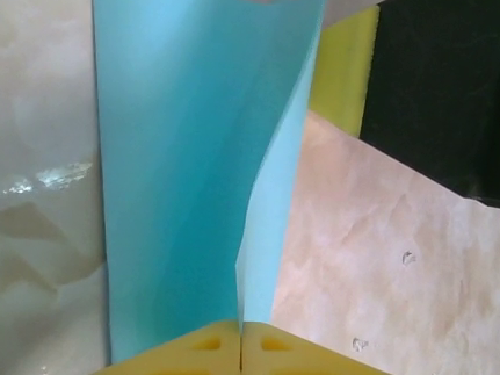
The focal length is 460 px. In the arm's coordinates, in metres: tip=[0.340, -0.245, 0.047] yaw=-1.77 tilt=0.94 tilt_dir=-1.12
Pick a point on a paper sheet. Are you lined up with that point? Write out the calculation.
Paper sheet: pixel (182, 151)
Spot straight below the gripper: (151, 317)
Gap right in the picture ≈ 0.009 m
Gap up in the picture ≈ 0.043 m
Picture right, in the arm's axes = (cos(yaw), sin(yaw)) = (cos(-1.77), sin(-1.77)) = (-0.198, -0.980)
Picture up, in the arm's axes = (-sin(yaw), cos(yaw)) = (0.980, -0.198)
Move = gap right × picture right + gap up × picture up = 0.009 × (-0.198, -0.980) + 0.043 × (0.980, -0.198) = (0.040, -0.017) m
Goal = tip + move = (0.340, -0.245) + (0.040, -0.017) = (0.380, -0.262) m
Length of the move = √(0.040² + (-0.017)²) = 0.043 m
Lined up (within 0.02 m)? 0.043 ≥ 0.02, so no
